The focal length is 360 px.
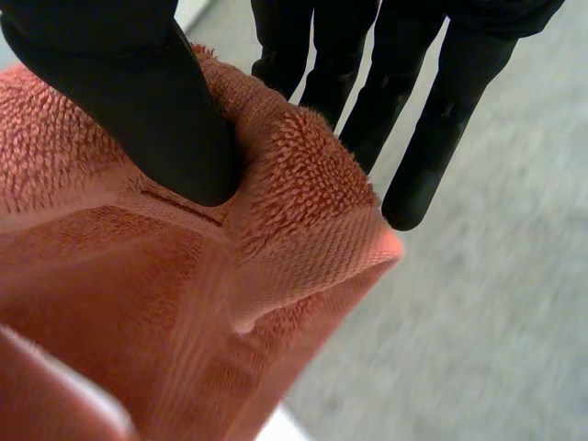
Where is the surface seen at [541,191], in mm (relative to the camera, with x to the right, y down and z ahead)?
(400, -41, 573)

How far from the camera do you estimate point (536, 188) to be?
1.889ft

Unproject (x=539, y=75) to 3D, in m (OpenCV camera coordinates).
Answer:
(0.413, -0.235, 0.594)

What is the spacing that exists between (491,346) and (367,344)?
0.632 ft

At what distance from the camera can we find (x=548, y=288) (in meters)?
0.550

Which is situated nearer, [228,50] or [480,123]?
[480,123]

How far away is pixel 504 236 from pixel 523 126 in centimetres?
18.6

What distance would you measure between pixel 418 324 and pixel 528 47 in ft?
1.650

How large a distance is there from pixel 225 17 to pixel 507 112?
62.4 cm

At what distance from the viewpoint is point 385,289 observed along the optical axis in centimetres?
62.8

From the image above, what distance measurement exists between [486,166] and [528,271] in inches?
7.12

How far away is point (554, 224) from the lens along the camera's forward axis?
0.560m

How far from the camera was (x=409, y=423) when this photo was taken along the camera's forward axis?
0.581 meters

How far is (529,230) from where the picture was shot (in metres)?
0.571

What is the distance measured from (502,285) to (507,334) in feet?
0.250

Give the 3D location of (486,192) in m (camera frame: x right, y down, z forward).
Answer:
(0.326, -0.042, 0.600)

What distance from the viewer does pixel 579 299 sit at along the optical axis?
0.534 metres

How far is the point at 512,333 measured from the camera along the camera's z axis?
0.558m

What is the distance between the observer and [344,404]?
61.5 cm
